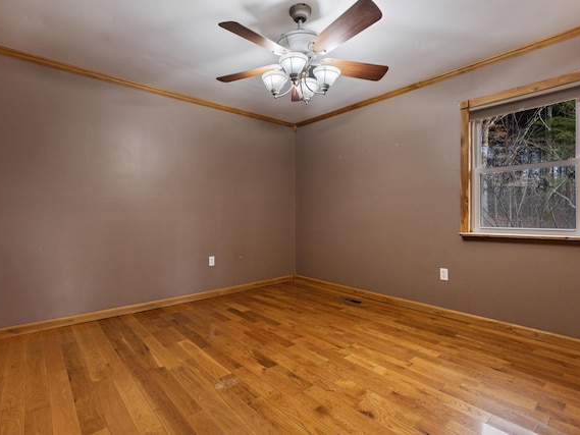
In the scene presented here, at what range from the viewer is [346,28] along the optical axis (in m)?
1.75

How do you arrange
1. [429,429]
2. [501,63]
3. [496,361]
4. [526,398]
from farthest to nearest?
[501,63], [496,361], [526,398], [429,429]

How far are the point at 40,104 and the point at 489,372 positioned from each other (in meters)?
4.06

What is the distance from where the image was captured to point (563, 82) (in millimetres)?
2441

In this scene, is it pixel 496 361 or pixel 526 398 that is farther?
pixel 496 361

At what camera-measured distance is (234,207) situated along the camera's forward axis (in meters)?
4.05

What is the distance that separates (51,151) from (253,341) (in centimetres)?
245

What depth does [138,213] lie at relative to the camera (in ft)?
10.6

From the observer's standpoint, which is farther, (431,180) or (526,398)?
(431,180)

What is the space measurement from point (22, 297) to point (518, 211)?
171 inches

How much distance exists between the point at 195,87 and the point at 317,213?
2224 millimetres

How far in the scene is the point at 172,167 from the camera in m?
3.49

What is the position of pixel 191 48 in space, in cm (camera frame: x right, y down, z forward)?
(-83, -141, 255)

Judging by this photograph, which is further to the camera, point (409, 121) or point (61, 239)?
point (409, 121)

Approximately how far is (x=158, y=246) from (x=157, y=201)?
1.63 ft

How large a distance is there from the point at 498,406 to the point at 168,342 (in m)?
2.20

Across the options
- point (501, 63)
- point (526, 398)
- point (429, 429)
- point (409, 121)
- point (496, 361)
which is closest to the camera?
point (429, 429)

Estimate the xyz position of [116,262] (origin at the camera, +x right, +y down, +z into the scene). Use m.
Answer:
(-1.76, 0.45, 3.08)

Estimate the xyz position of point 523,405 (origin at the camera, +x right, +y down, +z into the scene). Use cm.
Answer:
(123, 100, 168)

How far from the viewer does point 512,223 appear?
282 cm

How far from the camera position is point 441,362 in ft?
7.06

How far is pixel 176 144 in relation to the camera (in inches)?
138

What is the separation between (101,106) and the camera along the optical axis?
9.80 ft
